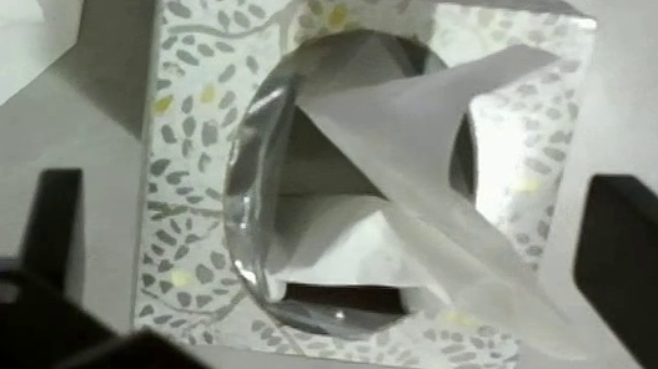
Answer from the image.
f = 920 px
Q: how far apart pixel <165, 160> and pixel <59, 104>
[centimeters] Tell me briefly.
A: Pixel <165, 160> and pixel <59, 104> sit about 15.0 cm from each other.
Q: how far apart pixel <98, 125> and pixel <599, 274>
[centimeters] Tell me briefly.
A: Pixel <98, 125> and pixel <599, 274> sit about 27.2 cm from each other.
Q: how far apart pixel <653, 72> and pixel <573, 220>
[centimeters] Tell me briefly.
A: Pixel <653, 72> and pixel <573, 220> sit about 7.2 cm from each other.
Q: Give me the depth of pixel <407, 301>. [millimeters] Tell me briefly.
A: The distance between the lens and pixel <407, 301> is 288 mm.
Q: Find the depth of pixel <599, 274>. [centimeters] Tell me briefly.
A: The z-distance from the camera to pixel <599, 274> is 16.5 cm.
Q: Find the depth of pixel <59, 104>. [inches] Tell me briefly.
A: The camera sees pixel <59, 104> at a depth of 15.2 in.
